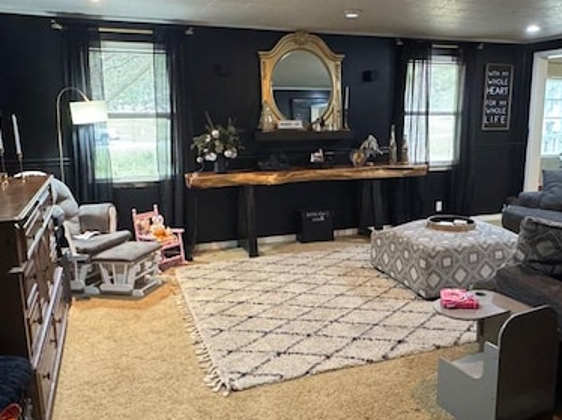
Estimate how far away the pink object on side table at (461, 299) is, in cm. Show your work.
Edge pixels: (438, 299), (478, 299)
Physical size ≈ 19.2 cm
Apparent size = 478 - 438 = 40 px
Focal length ≈ 520 px
Depth = focal length · physical size / apparent size = 520 · 19.2 / 40 = 249.6 cm
